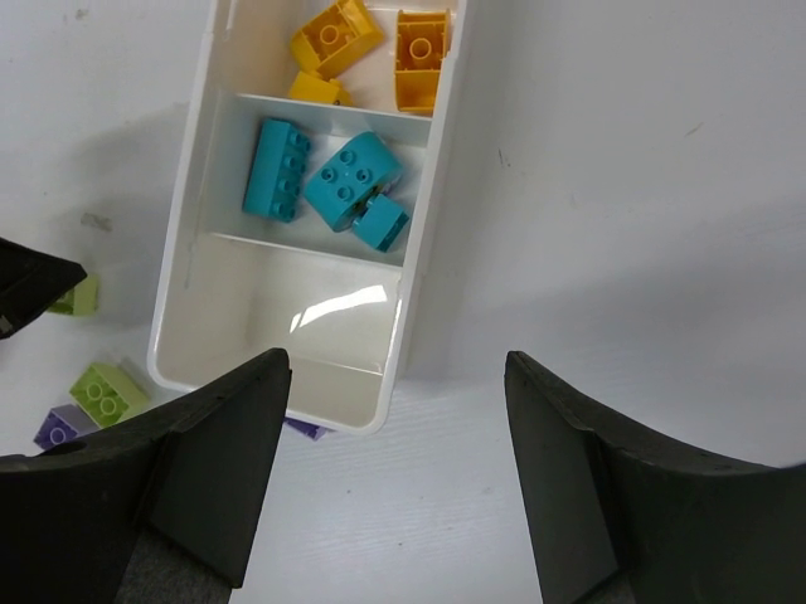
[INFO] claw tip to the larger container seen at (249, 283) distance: 9.4 in.
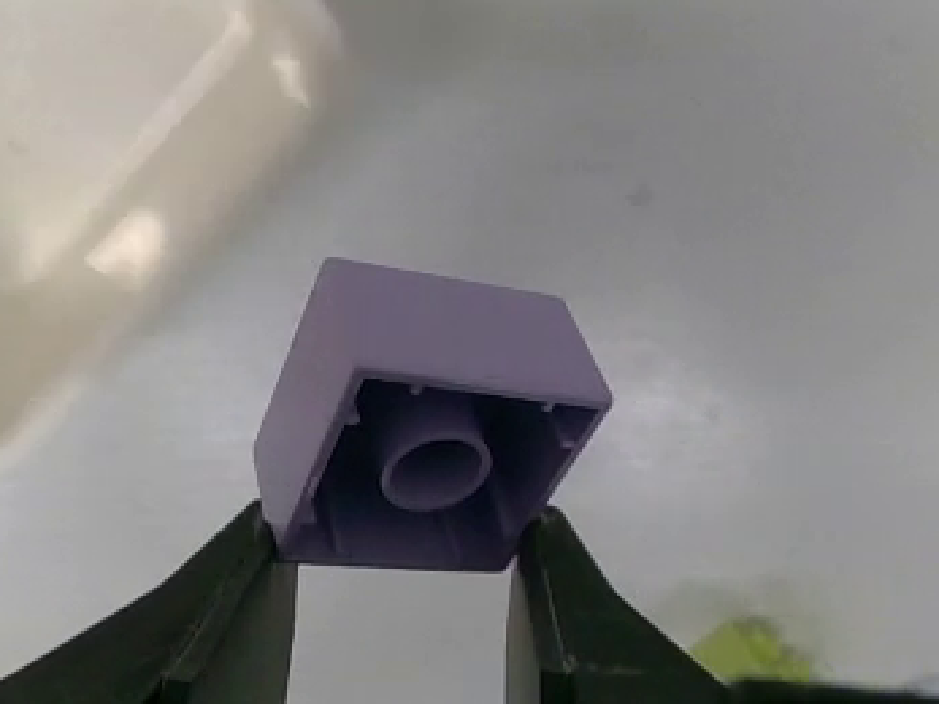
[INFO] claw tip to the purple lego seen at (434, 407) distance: 1.2 in.
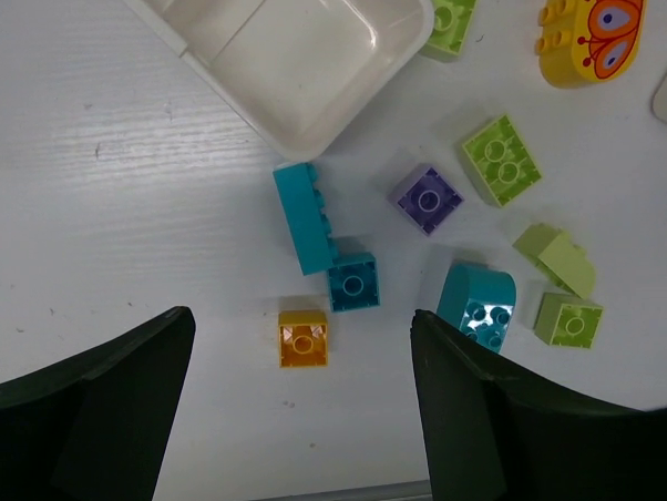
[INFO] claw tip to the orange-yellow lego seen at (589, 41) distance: 8.9 in.
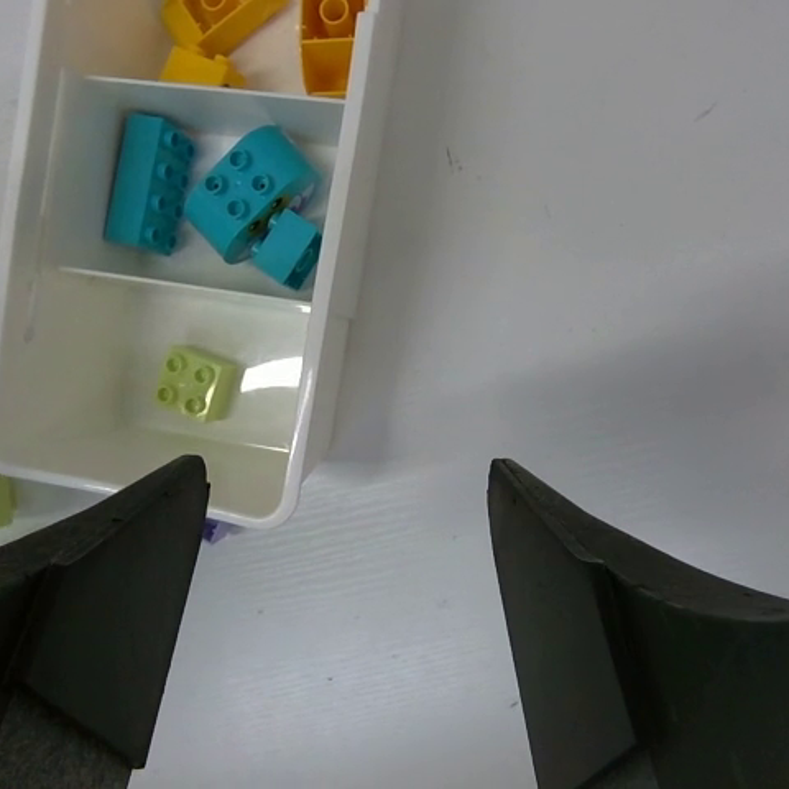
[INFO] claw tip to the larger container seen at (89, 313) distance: 8.8 in.
